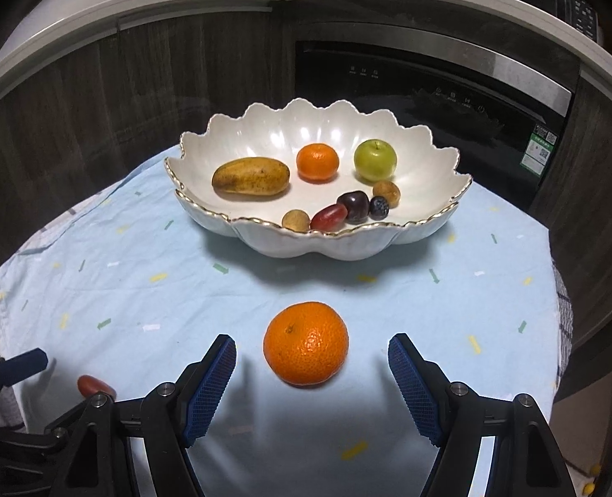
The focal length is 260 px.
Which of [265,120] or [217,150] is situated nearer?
[217,150]

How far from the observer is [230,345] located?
0.346 ft

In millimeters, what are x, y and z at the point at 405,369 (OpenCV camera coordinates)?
(40, 48, 89)

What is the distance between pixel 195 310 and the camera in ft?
0.545

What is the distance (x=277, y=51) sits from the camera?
49.9 centimetres

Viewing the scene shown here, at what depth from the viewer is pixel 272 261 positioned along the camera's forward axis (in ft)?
0.658

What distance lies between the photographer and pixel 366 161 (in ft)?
0.826

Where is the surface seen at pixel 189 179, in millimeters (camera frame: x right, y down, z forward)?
(-104, -64, 207)

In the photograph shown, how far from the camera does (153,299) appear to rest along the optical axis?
0.557 feet

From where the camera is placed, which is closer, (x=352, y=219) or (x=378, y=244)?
(x=378, y=244)

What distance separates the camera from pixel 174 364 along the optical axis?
0.445ft

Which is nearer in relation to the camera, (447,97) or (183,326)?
(183,326)

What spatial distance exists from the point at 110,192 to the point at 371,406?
1.278 ft

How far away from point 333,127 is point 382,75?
0.727ft

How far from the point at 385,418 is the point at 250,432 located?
7.6cm

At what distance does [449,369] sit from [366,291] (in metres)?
0.082

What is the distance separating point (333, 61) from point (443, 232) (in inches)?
18.08

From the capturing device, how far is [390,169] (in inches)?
9.84

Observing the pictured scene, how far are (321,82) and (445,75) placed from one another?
290mm

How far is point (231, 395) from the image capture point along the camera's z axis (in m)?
0.125

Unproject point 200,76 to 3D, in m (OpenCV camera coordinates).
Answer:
(-0.224, -0.370, 0.416)

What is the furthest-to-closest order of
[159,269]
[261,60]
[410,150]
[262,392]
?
1. [261,60]
2. [410,150]
3. [159,269]
4. [262,392]

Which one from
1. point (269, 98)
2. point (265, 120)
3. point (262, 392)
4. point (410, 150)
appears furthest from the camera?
point (269, 98)
